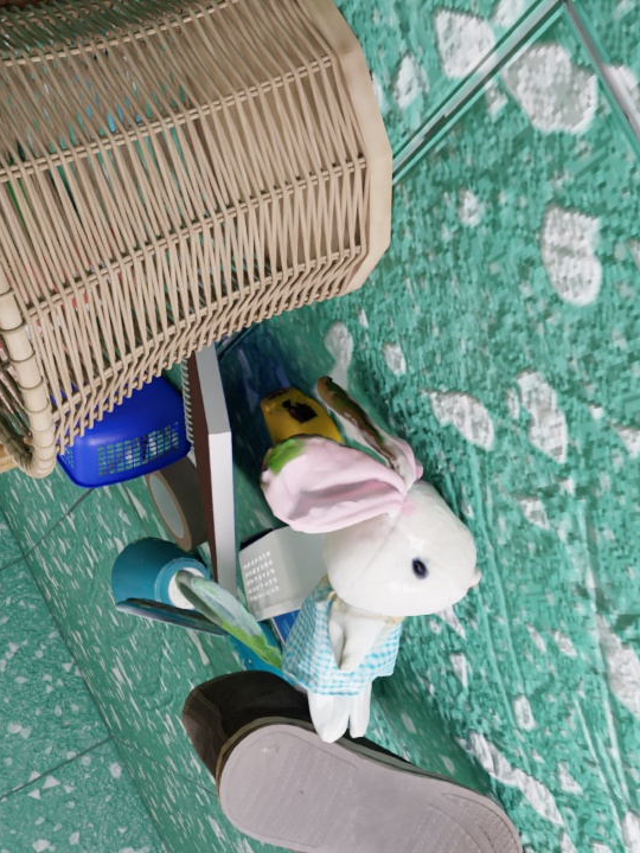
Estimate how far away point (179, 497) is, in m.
1.015
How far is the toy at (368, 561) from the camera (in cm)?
58.1
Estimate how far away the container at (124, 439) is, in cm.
94.4
